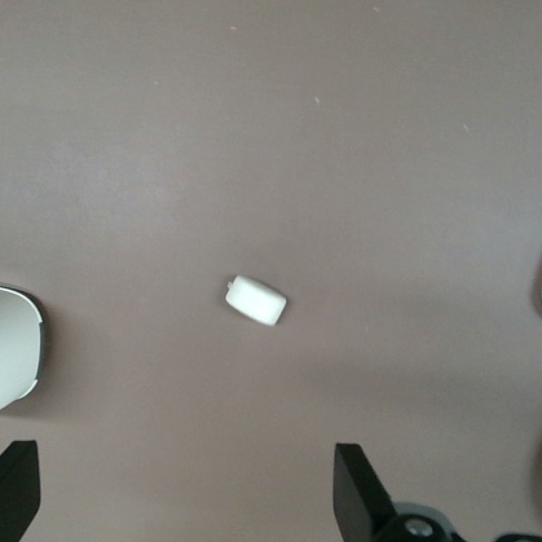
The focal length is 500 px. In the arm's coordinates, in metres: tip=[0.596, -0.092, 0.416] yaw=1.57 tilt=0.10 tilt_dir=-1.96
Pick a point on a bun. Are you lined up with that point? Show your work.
Bun: pixel (255, 300)
Going straight down, the gripper lands at: (242, 318)
Offset right in the picture ≈ 0.016 m
Offset up in the picture ≈ 0.022 m
Picture right, in the arm's axes = (cos(yaw), sin(yaw)) = (cos(1.57), sin(1.57)) = (0.001, 1.000)
Picture up, in the arm's axes = (-sin(yaw), cos(yaw)) = (-1.000, 0.001)
Move = offset right * picture right + offset up * picture up = 0.016 * (0.001, 1.000) + 0.022 * (-1.000, 0.001) = (-0.022, 0.016) m
Goal = tip + move = (0.596, -0.092) + (-0.022, 0.016) = (0.574, -0.076) m
Distance to move = sqrt((-0.022)^2 + 0.016^2) = 0.027 m
Lined up (within 0.02 m)? 0.027 >= 0.02, so no
